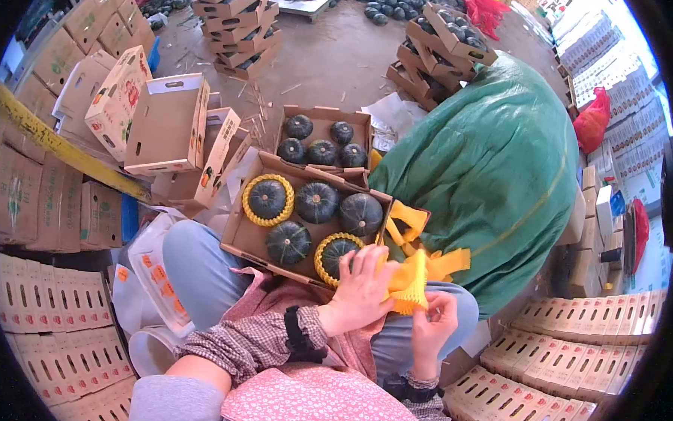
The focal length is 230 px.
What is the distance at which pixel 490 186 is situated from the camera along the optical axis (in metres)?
0.583

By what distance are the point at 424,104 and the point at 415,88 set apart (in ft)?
0.280

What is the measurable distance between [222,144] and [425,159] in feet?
2.066

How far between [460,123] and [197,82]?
0.835 m

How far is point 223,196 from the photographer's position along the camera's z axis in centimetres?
75.5

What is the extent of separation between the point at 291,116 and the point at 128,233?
80.2cm

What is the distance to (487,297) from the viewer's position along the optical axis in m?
0.612

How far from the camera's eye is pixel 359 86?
3.075 ft

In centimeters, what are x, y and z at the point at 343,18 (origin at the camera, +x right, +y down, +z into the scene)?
(5.4, -117.7, 105.3)

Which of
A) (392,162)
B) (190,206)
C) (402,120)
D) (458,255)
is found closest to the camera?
(190,206)

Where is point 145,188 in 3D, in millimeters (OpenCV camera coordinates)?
(-640, -60, 572)

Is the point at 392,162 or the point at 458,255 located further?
the point at 392,162

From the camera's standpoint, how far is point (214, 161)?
58.7 centimetres

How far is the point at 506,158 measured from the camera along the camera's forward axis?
1.697 feet

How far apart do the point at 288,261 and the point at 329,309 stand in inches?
6.53

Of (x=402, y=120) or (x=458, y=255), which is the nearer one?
(x=458, y=255)

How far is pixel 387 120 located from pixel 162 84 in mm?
898

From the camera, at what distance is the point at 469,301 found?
1.262 feet

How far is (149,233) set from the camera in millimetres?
572

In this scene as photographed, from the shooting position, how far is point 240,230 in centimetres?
48.4

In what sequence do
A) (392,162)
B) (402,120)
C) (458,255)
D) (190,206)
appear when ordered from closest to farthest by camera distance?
(190,206) < (458,255) < (392,162) < (402,120)

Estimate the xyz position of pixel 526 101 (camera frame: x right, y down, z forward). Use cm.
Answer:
(63.8, -34.4, 50.2)
